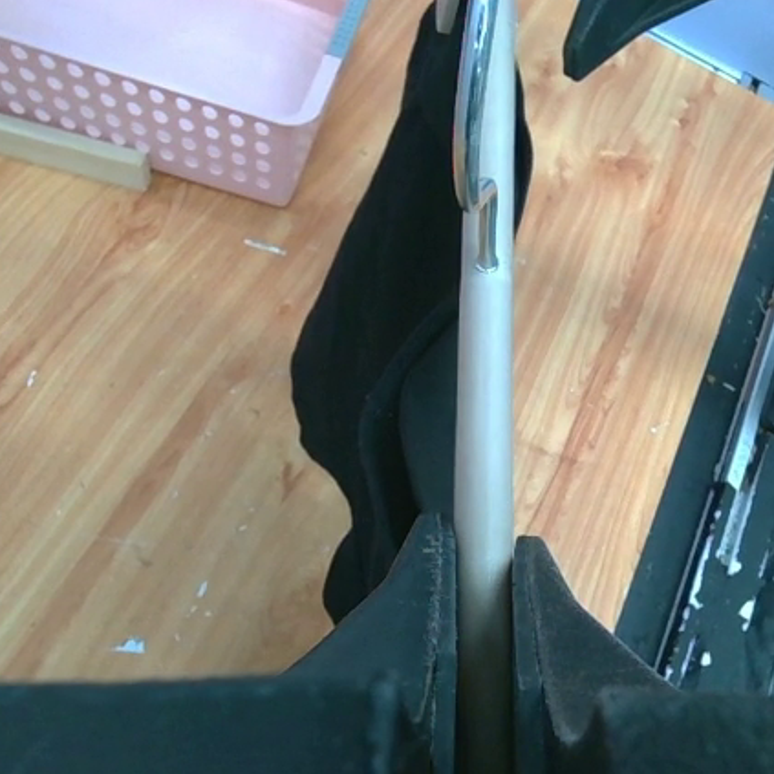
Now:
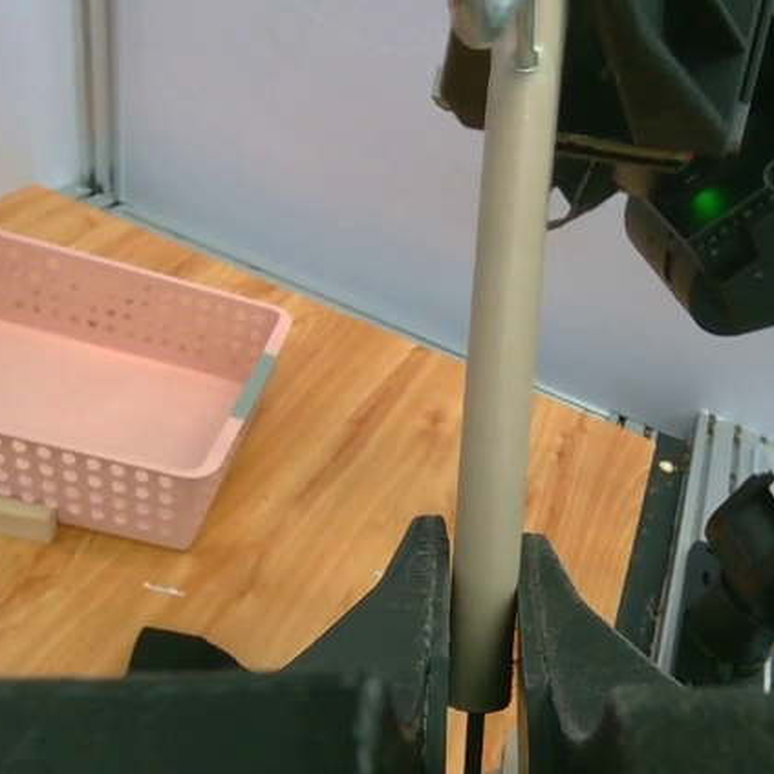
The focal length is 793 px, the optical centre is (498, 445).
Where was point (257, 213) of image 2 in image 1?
out of view
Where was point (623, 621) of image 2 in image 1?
[730, 312]
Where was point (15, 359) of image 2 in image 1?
out of view
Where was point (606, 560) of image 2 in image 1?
[722, 245]
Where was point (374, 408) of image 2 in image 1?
hidden
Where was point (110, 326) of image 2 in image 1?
out of view
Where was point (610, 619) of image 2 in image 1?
[720, 308]
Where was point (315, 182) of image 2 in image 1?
out of view
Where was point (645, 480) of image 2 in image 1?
out of view
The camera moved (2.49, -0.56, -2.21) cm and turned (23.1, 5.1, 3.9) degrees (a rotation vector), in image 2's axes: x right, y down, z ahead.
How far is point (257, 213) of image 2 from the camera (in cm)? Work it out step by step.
In image 1: out of view, so can't triangulate
Estimated depth: about 88.2 cm
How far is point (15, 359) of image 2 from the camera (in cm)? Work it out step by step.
In image 1: out of view, so can't triangulate
Estimated depth: about 62.4 cm
